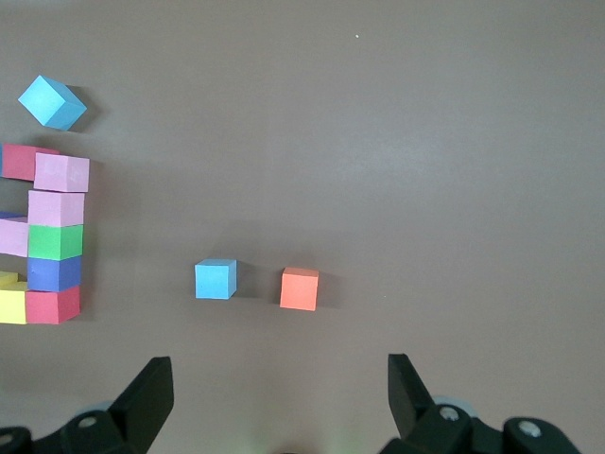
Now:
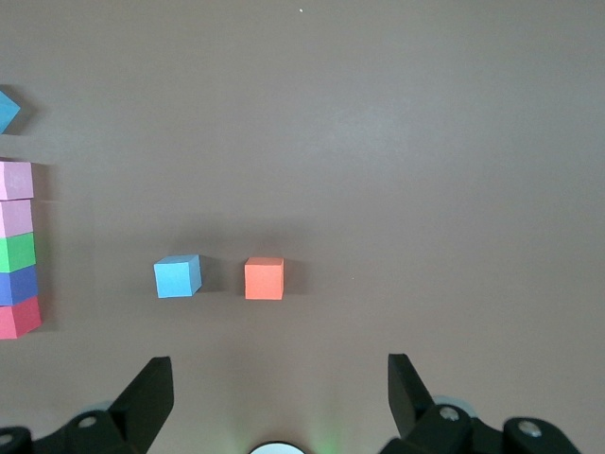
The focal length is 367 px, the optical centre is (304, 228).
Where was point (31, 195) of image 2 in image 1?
[86, 189]
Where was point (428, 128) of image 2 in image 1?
[472, 155]
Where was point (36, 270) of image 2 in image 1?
[81, 260]
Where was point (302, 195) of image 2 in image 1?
[342, 210]
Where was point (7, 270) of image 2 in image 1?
[57, 257]
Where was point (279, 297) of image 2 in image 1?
[312, 308]
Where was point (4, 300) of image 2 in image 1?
[51, 286]
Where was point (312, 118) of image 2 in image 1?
[359, 138]
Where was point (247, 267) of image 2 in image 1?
[284, 275]
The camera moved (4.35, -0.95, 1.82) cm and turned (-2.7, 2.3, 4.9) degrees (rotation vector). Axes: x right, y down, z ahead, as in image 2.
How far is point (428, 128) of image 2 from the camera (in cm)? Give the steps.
In image 1: (472, 155)
Lens distortion: small
Corrected for the turn = (472, 155) rotated by (2.7, -2.3, -4.9) degrees = (449, 125)
Shift in x = 449 - 428 = 21 px
Pixels from centre = 449 - 304 = 145 px
Depth = (focal length · move right - pixels from centre · move ahead) / shift = (367 · 4.35 - 145 · 1.82) / 21 = (1596.45 - 263.9) / 21 = 1332.55 / 21 = 63.5 cm
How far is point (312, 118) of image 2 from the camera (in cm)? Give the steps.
In image 1: (359, 138)
Lens distortion: small
Corrected for the turn = (359, 138) rotated by (2.7, -2.3, -4.9) degrees = (336, 116)
Shift in x = 336 - 312 = 24 px
Pixels from centre = 336 - 304 = 32 px
Depth = (focal length · move right - pixels from centre · move ahead) / shift = (367 · 4.35 - 32 · 1.82) / 24 = (1596.45 - 58.24) / 24 = 1538.21 / 24 = 64.1 cm
